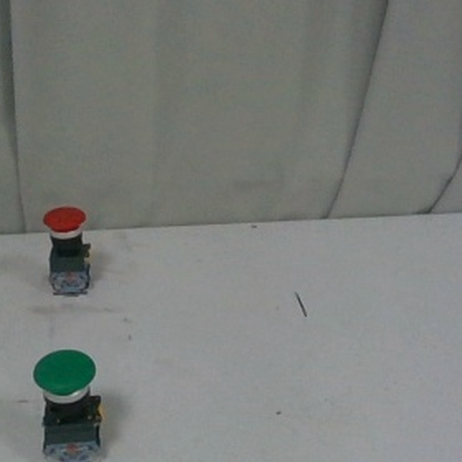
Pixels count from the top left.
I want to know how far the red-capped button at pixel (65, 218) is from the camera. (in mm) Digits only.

587

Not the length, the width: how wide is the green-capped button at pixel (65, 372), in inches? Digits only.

1.5

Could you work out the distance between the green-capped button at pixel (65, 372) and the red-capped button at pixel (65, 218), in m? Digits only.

0.214

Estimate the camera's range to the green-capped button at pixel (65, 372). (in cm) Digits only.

40.4

